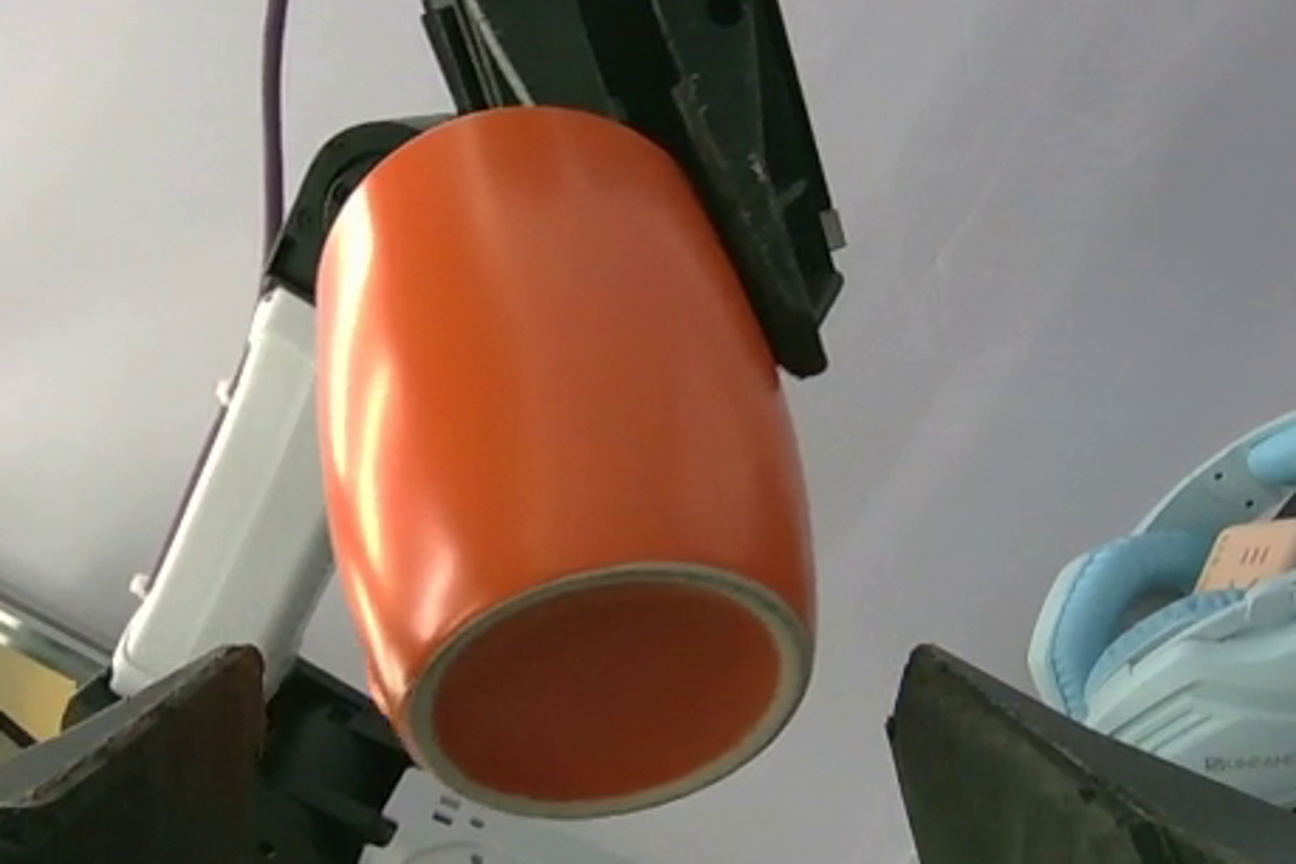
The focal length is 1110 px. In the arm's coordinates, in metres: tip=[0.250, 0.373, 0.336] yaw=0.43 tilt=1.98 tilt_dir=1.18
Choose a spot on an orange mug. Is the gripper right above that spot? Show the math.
Orange mug: pixel (566, 504)
Where the gripper would land: (568, 667)
Offset right in the image ≈ 0.019 m
Offset up in the image ≈ -0.012 m, after correcting for the viewing angle (in raw pixels, the point is above the landing spot)
Image right, in the arm's axes = (cos(yaw), sin(yaw)) = (cos(0.43), sin(0.43)) = (0.909, 0.417)
Image up, in the arm's axes = (-sin(yaw), cos(yaw)) = (-0.417, 0.909)
Move = offset right * image right + offset up * image up = 0.019 * (0.909, 0.417) + (-0.012) * (-0.417, 0.909) = (0.022, -0.003) m
New position = tip + move = (0.250, 0.373) + (0.022, -0.003) = (0.272, 0.370) m
Distance to move = sqrt(0.022^2 + (-0.003)^2) = 0.022 m
Lined up (within 0.02 m)? 0.022 >= 0.02, so no
